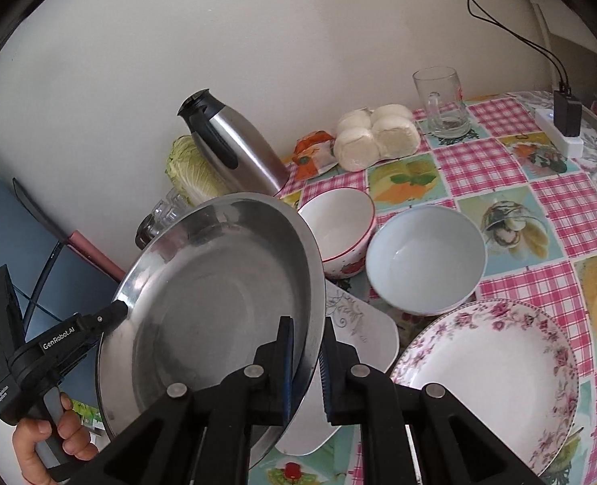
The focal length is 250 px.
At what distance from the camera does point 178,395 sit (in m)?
0.059

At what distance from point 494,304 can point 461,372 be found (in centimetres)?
6.6

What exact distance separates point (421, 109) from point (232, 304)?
0.544m

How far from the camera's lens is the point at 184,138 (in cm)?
50.1

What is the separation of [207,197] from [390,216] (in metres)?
0.436

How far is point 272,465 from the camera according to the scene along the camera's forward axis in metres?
0.182

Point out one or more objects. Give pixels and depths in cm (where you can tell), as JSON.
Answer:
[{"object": "wide steel plate", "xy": [223, 298], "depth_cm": 17.6}, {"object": "glass mug", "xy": [442, 101]}, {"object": "white rectangular dish", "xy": [363, 322], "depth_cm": 22.8}, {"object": "red-rimmed strawberry bowl", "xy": [337, 226], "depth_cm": 33.0}, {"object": "power strip", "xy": [570, 145]}, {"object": "pale blue bowl", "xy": [424, 258], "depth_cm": 22.7}]

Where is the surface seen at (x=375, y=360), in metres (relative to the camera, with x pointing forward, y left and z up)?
(0.195, -0.069, -0.104)

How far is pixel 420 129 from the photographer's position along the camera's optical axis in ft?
1.323

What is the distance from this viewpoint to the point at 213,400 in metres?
0.065

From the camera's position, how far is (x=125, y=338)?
18.2 centimetres

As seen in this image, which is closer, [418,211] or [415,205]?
[418,211]

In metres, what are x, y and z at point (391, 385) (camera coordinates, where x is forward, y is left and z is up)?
(0.064, -0.030, -0.045)

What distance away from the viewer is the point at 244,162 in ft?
1.535

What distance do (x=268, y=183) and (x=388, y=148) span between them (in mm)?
255

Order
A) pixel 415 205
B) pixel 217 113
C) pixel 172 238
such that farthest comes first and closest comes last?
pixel 217 113, pixel 415 205, pixel 172 238

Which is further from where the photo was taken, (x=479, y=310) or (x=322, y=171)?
(x=322, y=171)

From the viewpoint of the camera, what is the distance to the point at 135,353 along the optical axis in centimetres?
17.8
